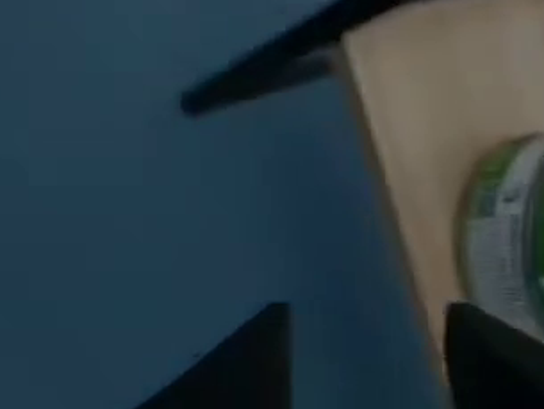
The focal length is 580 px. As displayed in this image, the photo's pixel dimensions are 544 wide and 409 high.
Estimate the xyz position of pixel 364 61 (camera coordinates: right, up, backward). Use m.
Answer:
(0.029, 0.044, -0.180)

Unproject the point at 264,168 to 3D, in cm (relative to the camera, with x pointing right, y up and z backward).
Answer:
(-0.3, 2.0, -32.9)

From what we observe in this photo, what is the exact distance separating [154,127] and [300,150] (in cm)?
8.6

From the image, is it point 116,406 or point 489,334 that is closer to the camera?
point 489,334

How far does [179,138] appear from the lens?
309mm

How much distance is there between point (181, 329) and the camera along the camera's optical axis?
0.991 feet

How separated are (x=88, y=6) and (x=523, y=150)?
218 mm

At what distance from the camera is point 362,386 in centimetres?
34.9

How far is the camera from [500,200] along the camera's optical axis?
17.6 centimetres

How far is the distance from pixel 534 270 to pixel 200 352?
0.624ft

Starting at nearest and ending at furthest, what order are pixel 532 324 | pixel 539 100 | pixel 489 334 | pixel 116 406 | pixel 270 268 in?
pixel 489 334 → pixel 532 324 → pixel 539 100 → pixel 116 406 → pixel 270 268

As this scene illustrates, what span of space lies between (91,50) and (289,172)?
0.121m

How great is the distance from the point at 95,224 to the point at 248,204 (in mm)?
82

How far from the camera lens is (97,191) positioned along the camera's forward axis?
289 mm

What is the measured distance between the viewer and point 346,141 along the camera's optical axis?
0.353m

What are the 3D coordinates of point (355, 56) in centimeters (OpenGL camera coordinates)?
(2.6, 4.6, -17.9)

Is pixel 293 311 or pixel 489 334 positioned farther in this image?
pixel 293 311

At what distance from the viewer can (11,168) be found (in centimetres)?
27.3

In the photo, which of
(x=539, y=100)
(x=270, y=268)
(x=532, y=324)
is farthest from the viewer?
(x=270, y=268)

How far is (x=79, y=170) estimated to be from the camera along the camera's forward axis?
286 mm

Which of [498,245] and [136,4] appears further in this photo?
[136,4]

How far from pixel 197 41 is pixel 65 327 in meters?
0.160

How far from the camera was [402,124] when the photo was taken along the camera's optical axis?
0.185 meters
